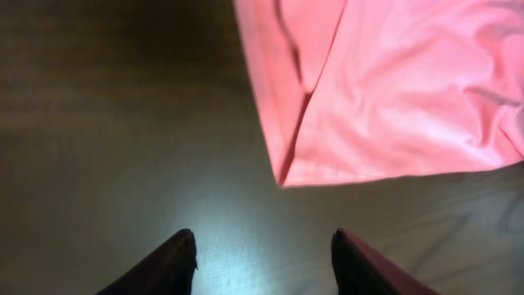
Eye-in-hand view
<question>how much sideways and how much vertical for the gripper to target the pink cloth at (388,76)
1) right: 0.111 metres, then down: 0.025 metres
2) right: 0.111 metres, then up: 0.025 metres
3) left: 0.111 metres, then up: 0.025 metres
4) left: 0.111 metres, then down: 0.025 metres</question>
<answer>2) right: 0.111 metres, then up: 0.025 metres</answer>
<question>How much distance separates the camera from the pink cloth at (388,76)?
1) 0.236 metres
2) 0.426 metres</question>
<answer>1) 0.236 metres</answer>
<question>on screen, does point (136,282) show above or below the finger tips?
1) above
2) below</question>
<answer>2) below</answer>
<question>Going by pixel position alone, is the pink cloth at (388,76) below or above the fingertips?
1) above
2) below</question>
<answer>1) above</answer>
